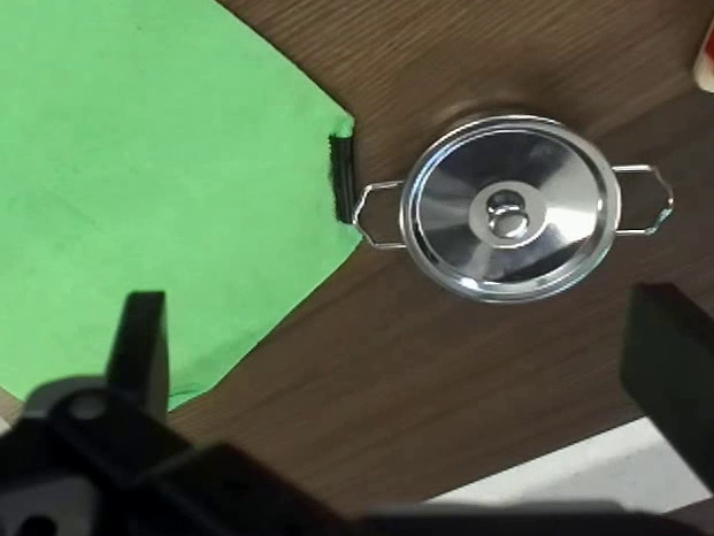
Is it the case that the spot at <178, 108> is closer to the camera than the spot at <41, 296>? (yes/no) yes
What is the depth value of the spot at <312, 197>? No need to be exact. about 451 mm
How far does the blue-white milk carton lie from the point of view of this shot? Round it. I can't spot any blue-white milk carton.
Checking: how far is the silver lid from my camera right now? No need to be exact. about 423 mm
